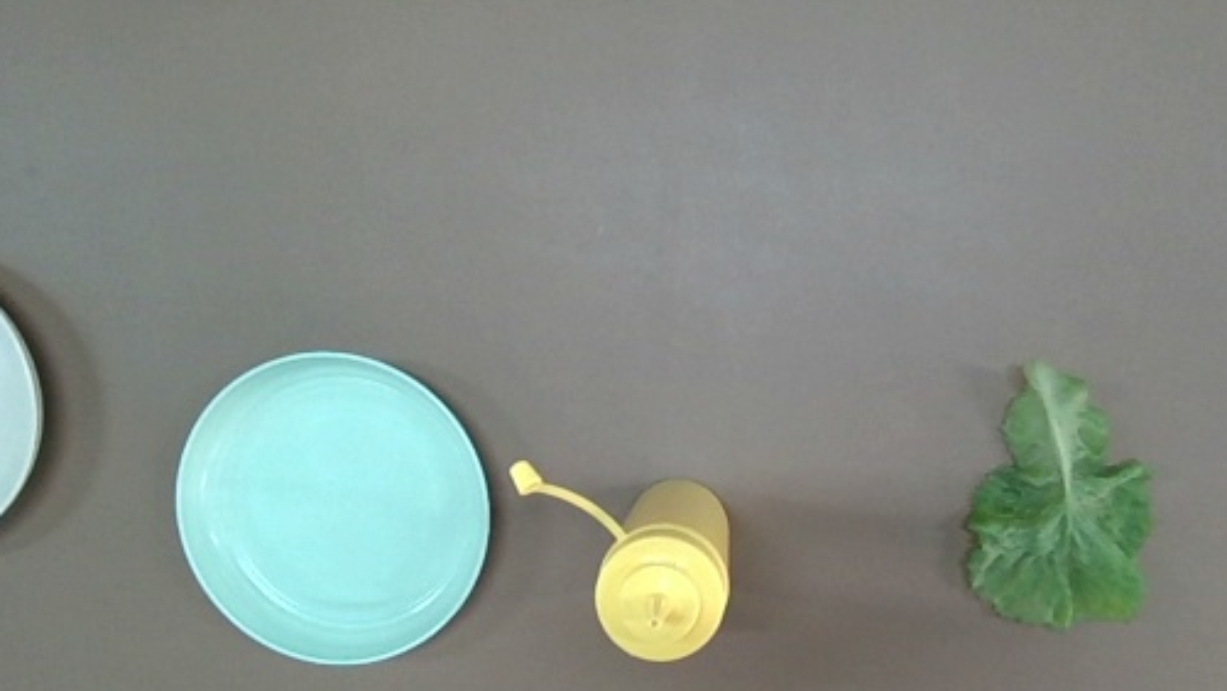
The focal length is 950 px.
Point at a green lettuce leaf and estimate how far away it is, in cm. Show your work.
Pixel: (1061, 513)
Edge pixels: (1045, 625), (1078, 377)
Span in the image = √((1078 - 1045)² + (625 - 377)²) = 250 px
True span ≈ 15.8 cm
Depth = focal length · true span / span in the image = 950 · 15.8 / 250 = 60.0 cm
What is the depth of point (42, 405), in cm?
60.0
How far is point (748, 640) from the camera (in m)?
0.617
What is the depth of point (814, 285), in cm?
58.8
